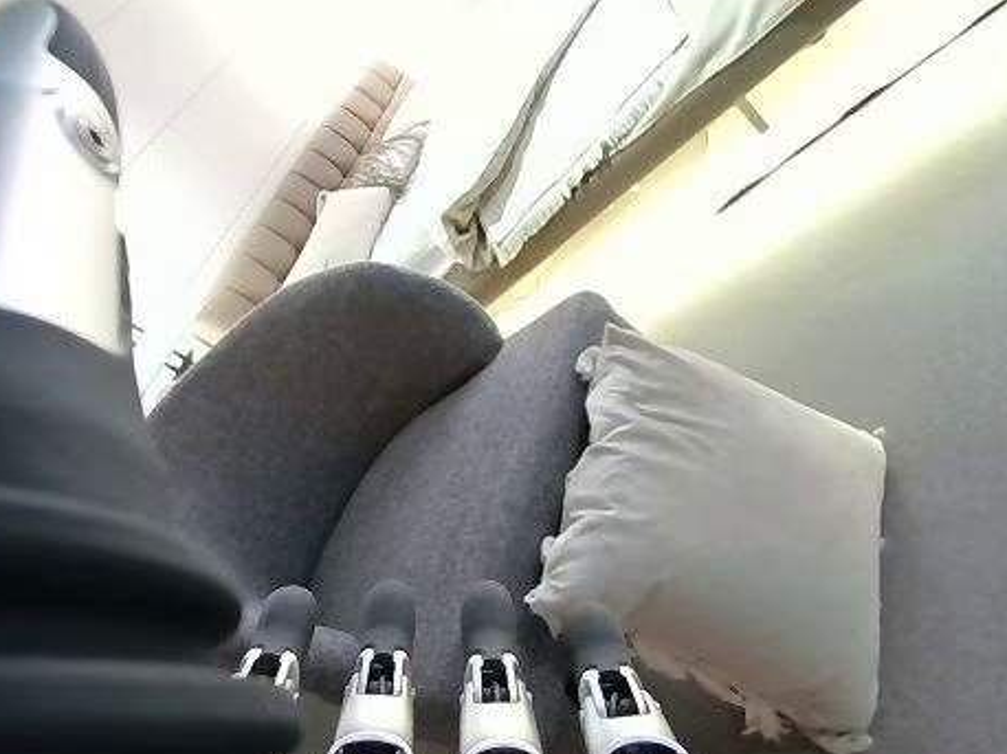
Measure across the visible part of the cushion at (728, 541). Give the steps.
True size ≈ 33.6 cm
Edge pixels: (680, 672), (783, 395)
Size in the image = √((783 − 680)² + (672 − 395)²) = 296 px
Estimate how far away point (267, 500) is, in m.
1.210
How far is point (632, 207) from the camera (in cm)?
166.5
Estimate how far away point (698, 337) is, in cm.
128.7
